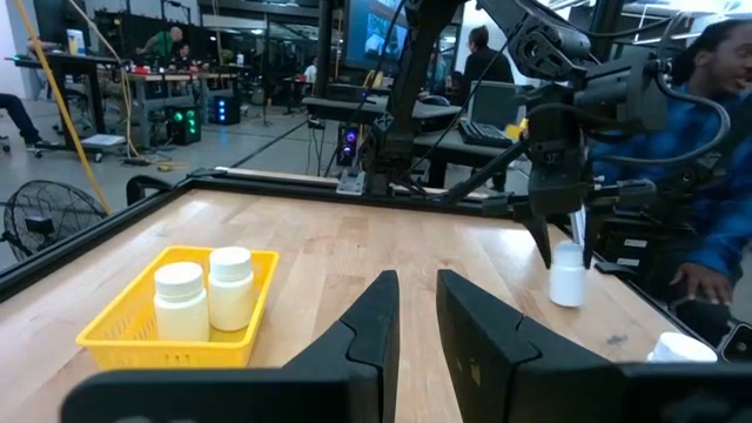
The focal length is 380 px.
If I pad the canvas so the pill bottle at column 181, row 303 ends up centred, which side needs the extra padding, left or right?
[a] right
[b] left
b
Suppose the basket at column 132, row 344 gets flicked horizontally so it leaves the picture as soon as possible. Does it go right or left?
[a] right
[b] left
b
